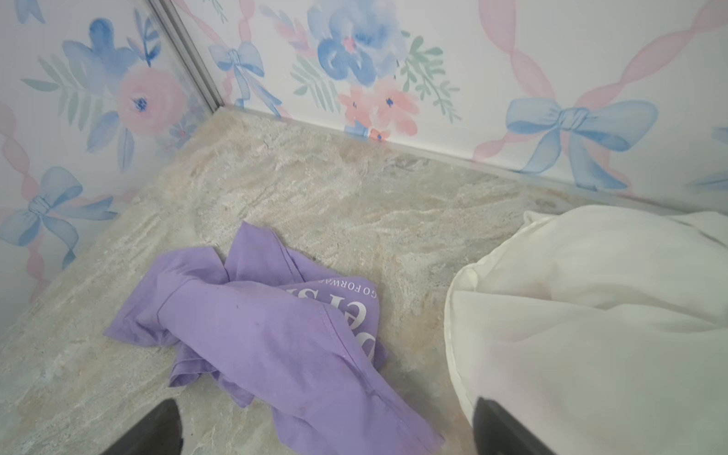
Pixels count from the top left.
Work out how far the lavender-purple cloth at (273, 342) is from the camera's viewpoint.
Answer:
285mm
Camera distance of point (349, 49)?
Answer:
471mm
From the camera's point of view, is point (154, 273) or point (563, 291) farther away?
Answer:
point (154, 273)
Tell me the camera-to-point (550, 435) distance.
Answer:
228mm
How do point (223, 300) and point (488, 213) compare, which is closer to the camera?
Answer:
point (223, 300)
